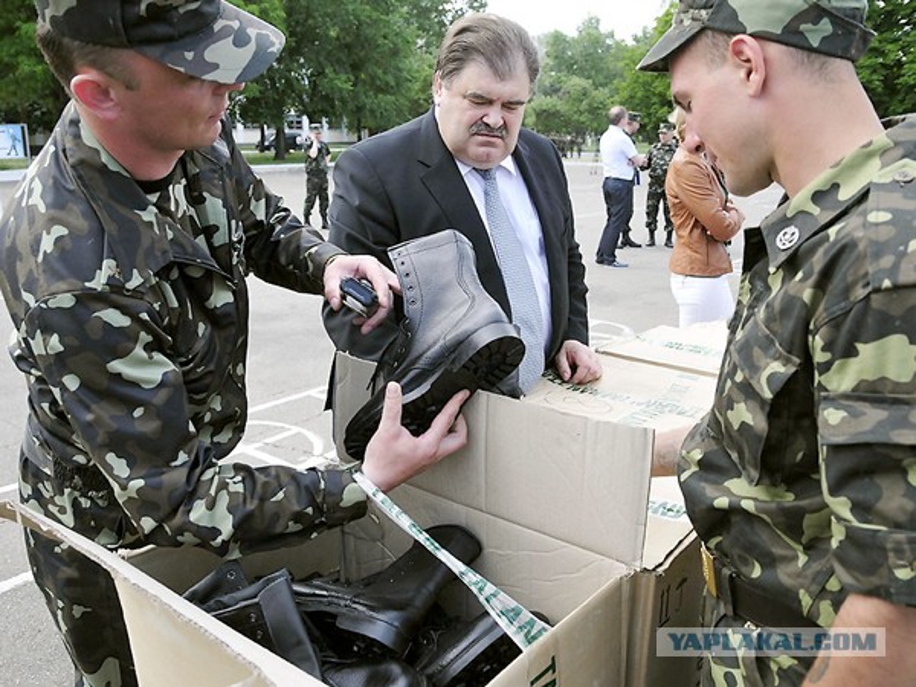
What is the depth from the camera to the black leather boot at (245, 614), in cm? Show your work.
Edges: (184, 594), (323, 677)
Physical size across the view ≈ 25.8 cm
Size in pixels = sqrt((323 - 184)^2 + (677 - 594)^2) = 162 px
Focal length ≈ 770 px
Distance = focal length * physical size / size in pixels = 770 * 25.8 / 162 = 122.6 cm
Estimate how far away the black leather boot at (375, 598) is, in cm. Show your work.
Edges: (301, 610), (478, 539)
Physical size across the view ≈ 34.2 cm
Size in pixels = sqrt((478 - 301)^2 + (610 - 539)^2) = 191 px
Distance = focal length * physical size / size in pixels = 770 * 34.2 / 191 = 137.9 cm
